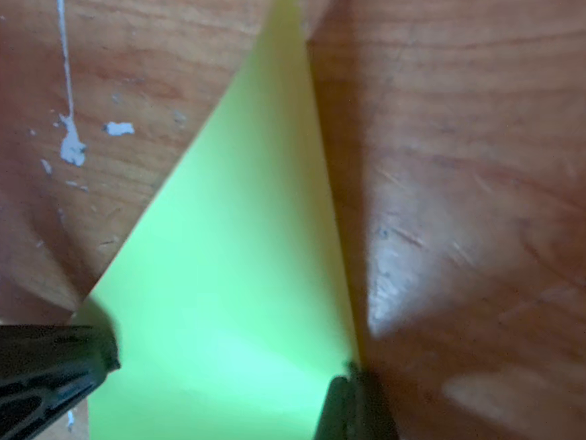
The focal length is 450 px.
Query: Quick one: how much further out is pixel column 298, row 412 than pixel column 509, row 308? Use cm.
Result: 3.2
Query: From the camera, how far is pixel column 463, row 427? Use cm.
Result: 9.3
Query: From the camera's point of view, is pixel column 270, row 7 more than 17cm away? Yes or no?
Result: No.
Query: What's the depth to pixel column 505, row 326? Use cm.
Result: 8.2
